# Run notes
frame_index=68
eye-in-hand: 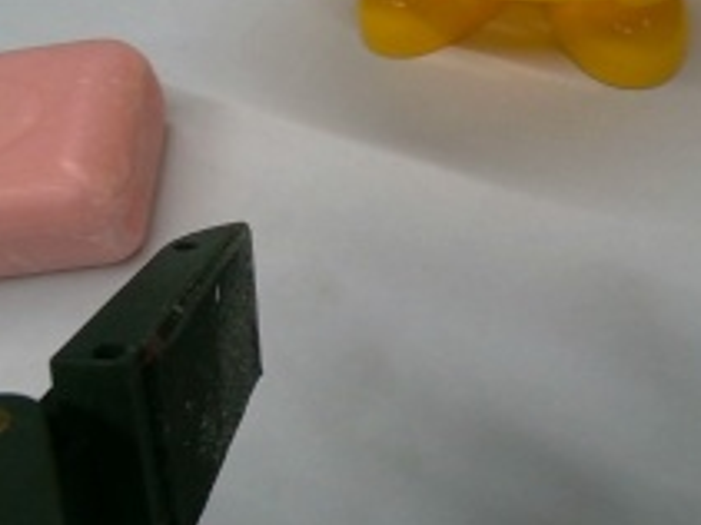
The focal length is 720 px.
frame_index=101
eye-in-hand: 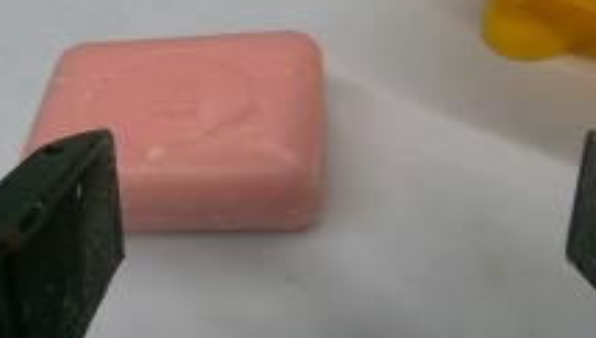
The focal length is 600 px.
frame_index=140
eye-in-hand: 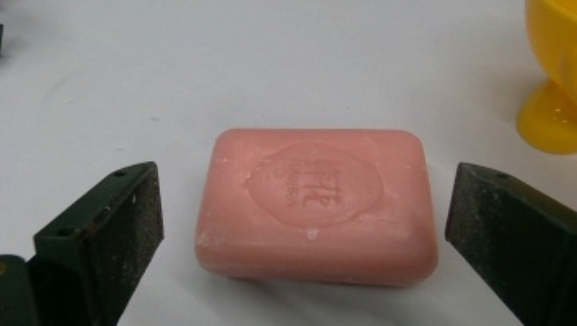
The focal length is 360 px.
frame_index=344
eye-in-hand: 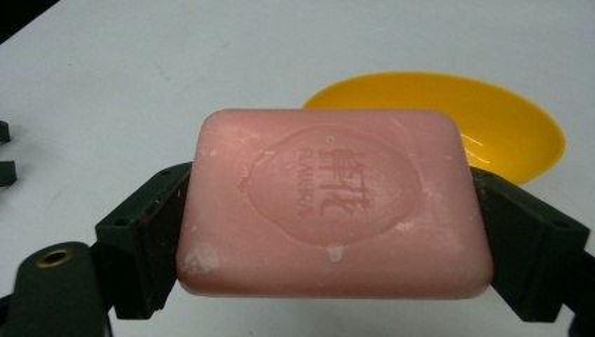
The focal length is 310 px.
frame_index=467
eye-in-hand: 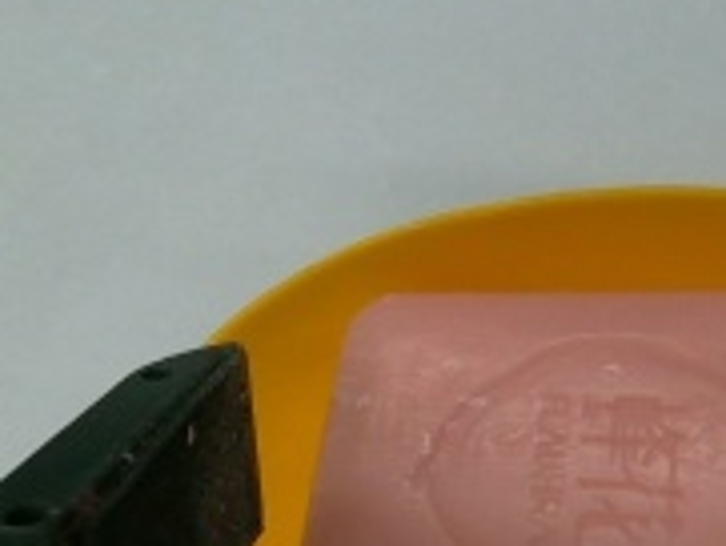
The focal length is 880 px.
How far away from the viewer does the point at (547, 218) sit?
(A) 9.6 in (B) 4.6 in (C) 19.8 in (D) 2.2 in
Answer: (B)
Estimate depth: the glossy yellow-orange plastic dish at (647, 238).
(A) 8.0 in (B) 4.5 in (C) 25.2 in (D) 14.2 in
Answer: (B)
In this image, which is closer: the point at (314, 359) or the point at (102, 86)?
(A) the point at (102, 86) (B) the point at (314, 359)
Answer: (B)
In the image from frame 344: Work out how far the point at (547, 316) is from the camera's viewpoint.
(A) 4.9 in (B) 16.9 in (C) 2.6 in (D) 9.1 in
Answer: (C)
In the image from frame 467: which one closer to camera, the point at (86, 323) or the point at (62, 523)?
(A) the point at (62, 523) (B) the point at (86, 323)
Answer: (A)
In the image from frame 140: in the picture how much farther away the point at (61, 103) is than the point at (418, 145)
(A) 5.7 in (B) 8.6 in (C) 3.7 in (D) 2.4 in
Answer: (D)
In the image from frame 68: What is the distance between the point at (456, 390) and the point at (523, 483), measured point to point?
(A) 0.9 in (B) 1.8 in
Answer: (A)
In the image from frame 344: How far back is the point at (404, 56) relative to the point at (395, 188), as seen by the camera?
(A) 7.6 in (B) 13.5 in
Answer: (A)
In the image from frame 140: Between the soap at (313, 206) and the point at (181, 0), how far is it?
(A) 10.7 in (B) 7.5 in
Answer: (B)
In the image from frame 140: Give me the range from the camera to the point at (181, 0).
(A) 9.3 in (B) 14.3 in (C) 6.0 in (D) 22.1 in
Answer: (A)
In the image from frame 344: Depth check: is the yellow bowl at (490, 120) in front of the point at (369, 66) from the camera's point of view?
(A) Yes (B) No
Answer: (A)
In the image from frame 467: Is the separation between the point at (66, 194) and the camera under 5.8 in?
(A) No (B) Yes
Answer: (A)
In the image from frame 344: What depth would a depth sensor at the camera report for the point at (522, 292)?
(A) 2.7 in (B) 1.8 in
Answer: (A)
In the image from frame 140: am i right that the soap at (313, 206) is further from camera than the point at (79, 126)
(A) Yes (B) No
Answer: (B)
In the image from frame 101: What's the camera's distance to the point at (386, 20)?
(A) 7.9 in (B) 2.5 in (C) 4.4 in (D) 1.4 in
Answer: (A)
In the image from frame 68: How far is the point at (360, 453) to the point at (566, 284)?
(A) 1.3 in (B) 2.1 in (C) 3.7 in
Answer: (B)
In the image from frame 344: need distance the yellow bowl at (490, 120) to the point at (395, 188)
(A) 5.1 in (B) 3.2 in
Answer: (A)
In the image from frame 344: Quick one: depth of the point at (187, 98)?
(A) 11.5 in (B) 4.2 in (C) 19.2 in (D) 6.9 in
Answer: (A)
